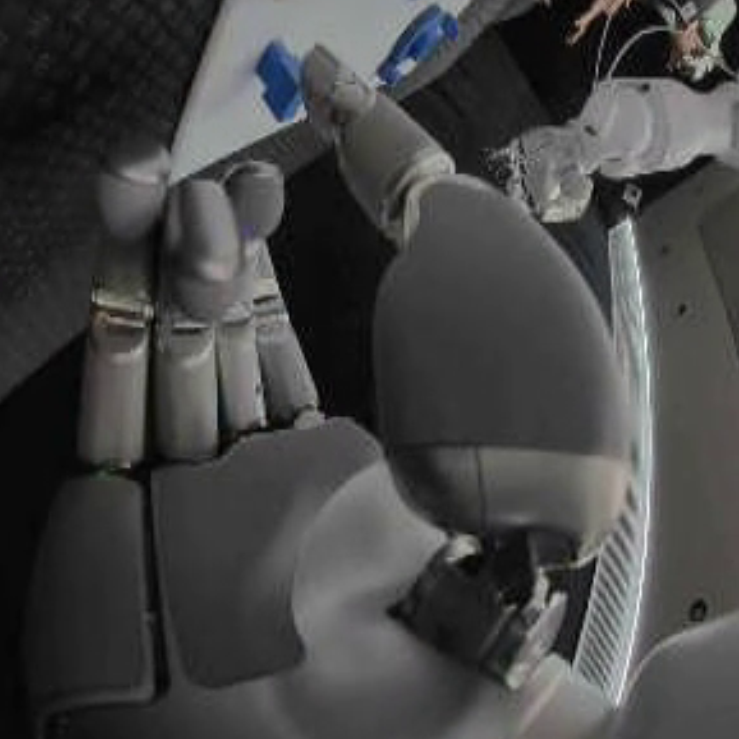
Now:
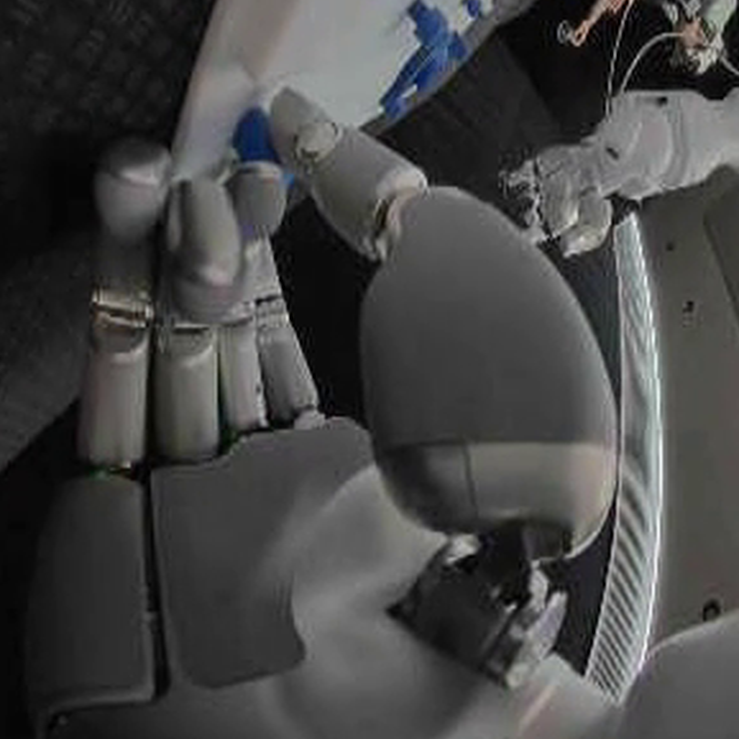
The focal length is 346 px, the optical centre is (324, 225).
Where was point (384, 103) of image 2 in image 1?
[382, 74]
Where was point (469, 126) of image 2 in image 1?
[466, 120]
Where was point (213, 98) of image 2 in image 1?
[239, 20]
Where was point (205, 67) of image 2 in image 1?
out of view
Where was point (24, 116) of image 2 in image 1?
out of view
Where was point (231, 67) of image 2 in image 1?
out of view
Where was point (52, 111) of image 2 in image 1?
[123, 0]
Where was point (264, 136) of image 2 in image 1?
[277, 62]
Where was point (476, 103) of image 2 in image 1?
[474, 98]
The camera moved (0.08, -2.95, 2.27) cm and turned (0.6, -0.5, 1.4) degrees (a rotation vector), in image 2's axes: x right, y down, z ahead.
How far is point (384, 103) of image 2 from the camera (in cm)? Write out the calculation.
Match in image 1: (382, 74)
Lens distortion: too large to triangulate
Depth by eye ≈ 30.1 cm
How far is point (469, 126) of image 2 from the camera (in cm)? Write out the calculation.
Match in image 1: (466, 120)
Lens distortion: too large to triangulate
Depth by eye ≈ 163.9 cm
